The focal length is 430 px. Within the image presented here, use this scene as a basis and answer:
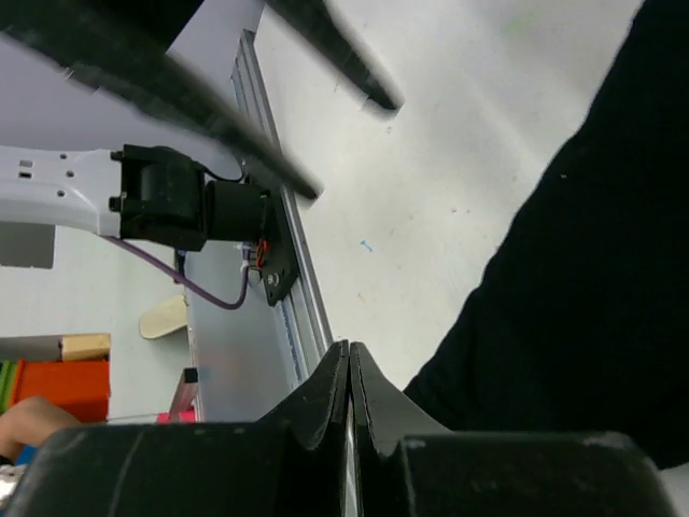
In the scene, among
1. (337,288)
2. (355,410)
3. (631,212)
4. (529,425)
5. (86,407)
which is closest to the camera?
(355,410)

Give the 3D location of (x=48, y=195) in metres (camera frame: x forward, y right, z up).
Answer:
(0.339, -0.247, 0.057)

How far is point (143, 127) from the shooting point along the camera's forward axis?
25.96 inches

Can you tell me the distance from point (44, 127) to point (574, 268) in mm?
735

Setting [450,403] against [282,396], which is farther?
[282,396]

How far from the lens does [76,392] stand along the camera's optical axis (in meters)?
1.737

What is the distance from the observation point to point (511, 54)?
7.68 inches

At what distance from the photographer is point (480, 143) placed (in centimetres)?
21.1

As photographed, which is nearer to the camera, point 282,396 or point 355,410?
point 355,410

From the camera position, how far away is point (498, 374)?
0.183 meters

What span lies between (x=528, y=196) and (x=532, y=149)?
21 millimetres

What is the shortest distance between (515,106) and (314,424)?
0.579 feet

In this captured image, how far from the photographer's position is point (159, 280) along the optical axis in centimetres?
211.0

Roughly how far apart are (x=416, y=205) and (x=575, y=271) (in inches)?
4.56

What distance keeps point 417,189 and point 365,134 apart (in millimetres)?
79

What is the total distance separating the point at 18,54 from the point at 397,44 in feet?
1.735

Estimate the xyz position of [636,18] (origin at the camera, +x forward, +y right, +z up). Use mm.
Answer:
(137, 93, 81)

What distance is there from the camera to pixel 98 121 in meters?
0.630

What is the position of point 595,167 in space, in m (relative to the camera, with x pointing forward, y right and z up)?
(0.150, 0.087, 0.035)

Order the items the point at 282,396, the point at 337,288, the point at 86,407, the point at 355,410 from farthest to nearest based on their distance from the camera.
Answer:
1. the point at 86,407
2. the point at 282,396
3. the point at 337,288
4. the point at 355,410

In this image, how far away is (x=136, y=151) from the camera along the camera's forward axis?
0.369 metres

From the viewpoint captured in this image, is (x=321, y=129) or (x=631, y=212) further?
(x=321, y=129)

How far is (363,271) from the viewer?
1.015 feet
